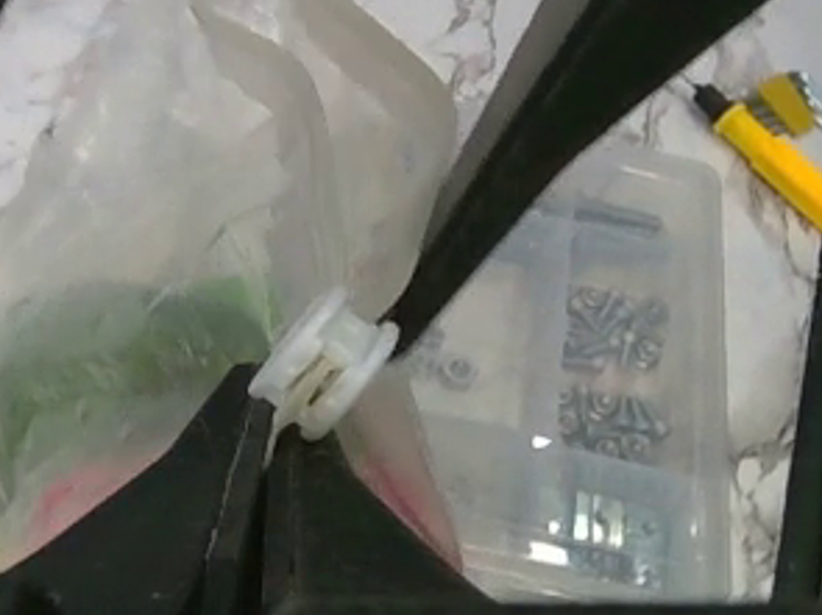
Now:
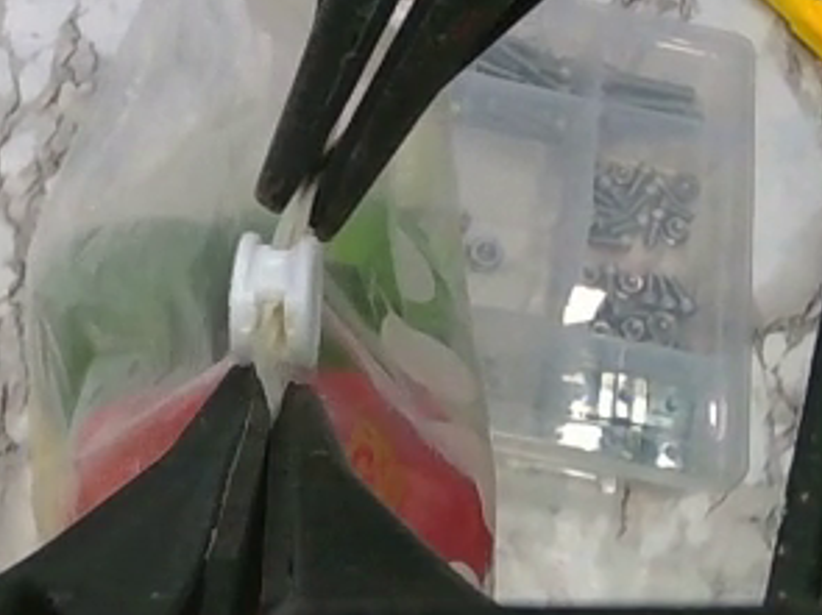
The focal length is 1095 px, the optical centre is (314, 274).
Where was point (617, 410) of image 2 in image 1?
[593, 533]
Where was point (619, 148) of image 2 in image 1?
[590, 272]
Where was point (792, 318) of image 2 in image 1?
[765, 444]
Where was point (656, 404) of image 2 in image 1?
[632, 527]
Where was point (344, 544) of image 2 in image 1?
on the gripper
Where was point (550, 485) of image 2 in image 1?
hidden
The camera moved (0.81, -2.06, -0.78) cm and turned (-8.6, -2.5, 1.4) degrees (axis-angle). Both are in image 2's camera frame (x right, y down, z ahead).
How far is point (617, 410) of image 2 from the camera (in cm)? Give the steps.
Match in image 1: (593, 533)
Lens distortion: small
With the camera's turn undone = (593, 533) rotated by (8.6, 2.5, -1.4) degrees = (642, 359)
Parallax in y = 359 − 410 = -51 px
Pixels from centre = 359 − 274 = 85 px
Depth = (focal length × move down − pixels from centre × move ahead) ÷ parallax = (1095 × (-2.06) − 85 × (-0.78)) ÷ (-51) = (-2255.7 − (-66.3)) ÷ (-51) = -2189.4 ÷ (-51) = 42.9 cm
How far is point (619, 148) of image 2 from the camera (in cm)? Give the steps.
Match in image 1: (590, 272)
Lens distortion: small
With the camera's turn undone = (590, 272) rotated by (8.6, 2.5, -1.4) degrees = (643, 98)
Parallax in y = 98 − 148 = -50 px
Pixels from centre = 98 − 274 = -176 px
Depth = (focal length × move down − pixels from centre × move ahead) ÷ parallax = (1095 × (-2.06) − (-176) × (-0.78)) ÷ (-50) = (-2255.7 − 137.28) ÷ (-50) = -2392.98 ÷ (-50) = 47.9 cm
